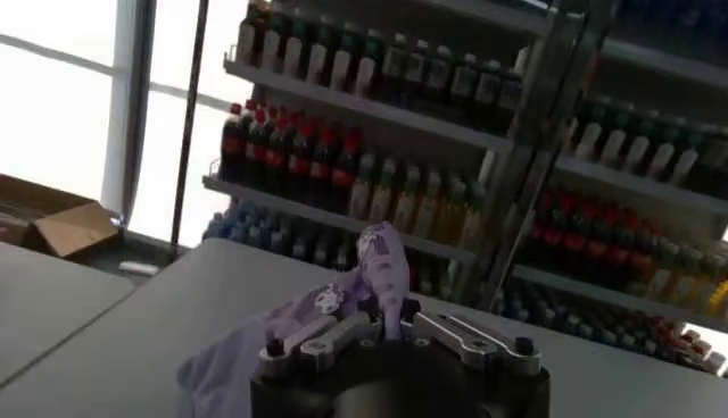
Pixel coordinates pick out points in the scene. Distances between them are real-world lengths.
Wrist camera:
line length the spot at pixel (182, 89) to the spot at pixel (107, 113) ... 0.4 m
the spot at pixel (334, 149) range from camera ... 1.2 m
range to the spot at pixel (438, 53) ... 1.1 m
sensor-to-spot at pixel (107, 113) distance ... 1.8 m
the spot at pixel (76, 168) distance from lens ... 1.9 m
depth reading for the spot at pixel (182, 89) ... 1.8 m
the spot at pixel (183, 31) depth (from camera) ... 1.7 m
